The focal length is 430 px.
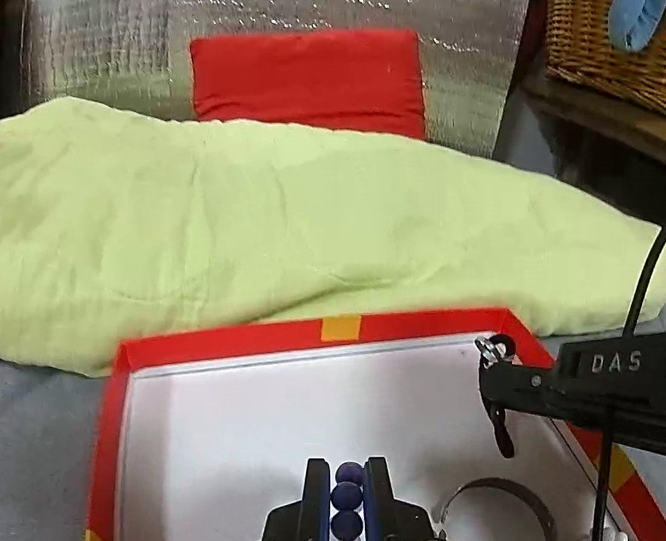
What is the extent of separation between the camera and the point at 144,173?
11.10 inches

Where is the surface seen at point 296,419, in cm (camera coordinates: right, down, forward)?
(-2.0, 8.0, 21.8)

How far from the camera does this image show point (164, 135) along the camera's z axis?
1.405ft

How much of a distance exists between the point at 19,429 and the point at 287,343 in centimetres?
17.8

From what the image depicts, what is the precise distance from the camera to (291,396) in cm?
23.3

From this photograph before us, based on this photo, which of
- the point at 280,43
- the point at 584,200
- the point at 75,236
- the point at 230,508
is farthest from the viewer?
the point at 280,43

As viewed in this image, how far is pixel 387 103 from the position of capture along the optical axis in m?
0.705

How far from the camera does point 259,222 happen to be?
0.269 m

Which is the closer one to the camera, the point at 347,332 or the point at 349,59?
the point at 347,332

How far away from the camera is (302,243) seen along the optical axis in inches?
10.59

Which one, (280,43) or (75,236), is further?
(280,43)

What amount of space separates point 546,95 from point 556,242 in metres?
0.592

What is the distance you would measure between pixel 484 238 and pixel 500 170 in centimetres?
10.8

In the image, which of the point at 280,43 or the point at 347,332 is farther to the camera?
the point at 280,43

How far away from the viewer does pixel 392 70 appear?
706 millimetres

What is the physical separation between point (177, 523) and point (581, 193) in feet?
1.480

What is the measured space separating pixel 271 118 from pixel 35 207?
0.503 metres

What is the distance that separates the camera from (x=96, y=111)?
462 millimetres

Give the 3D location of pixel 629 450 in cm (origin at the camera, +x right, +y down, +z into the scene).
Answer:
(20.5, 11.1, 21.8)

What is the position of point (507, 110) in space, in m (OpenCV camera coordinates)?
(0.385, -0.382, 0.863)

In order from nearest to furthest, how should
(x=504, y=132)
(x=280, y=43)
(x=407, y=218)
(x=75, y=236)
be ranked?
1. (x=75, y=236)
2. (x=407, y=218)
3. (x=280, y=43)
4. (x=504, y=132)

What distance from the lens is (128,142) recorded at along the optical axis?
363 mm

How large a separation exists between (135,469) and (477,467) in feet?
0.590
